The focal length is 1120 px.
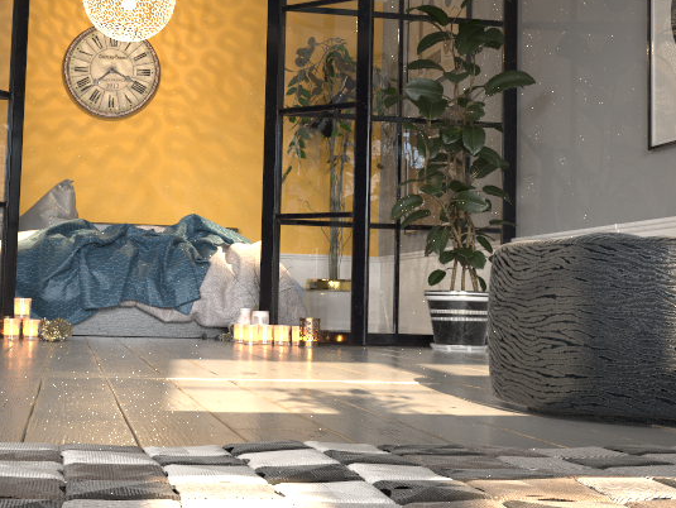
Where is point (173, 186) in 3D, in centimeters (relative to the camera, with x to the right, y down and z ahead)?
(-124, -51, 839)

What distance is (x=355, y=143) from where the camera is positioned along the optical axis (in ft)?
18.3

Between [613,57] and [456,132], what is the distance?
2.69ft

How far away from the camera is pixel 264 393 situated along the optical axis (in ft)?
8.21

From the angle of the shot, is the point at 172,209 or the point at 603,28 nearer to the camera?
the point at 603,28

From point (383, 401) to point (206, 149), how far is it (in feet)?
20.5

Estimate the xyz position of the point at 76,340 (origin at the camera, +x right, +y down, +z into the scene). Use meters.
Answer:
(-1.26, 0.42, 5.33)

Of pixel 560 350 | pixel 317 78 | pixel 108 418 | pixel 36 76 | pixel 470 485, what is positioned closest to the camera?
pixel 470 485

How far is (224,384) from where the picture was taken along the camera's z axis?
2.74 meters

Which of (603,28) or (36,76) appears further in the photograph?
(36,76)

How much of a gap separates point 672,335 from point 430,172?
3644mm

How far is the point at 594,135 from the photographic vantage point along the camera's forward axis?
530 centimetres

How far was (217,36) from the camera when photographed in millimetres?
8520

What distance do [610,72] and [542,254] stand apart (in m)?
3.23

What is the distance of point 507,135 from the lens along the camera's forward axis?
6.19 m

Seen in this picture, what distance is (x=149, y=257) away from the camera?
6293mm

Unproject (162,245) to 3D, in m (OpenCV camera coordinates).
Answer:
(-1.00, -0.05, 6.32)

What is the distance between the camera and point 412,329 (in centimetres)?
603

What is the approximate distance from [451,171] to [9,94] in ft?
7.79

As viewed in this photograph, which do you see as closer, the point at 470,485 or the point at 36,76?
the point at 470,485

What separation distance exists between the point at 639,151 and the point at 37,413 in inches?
140

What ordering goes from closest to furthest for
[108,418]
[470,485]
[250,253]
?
[470,485] → [108,418] → [250,253]

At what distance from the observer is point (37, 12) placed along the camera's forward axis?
8198 millimetres
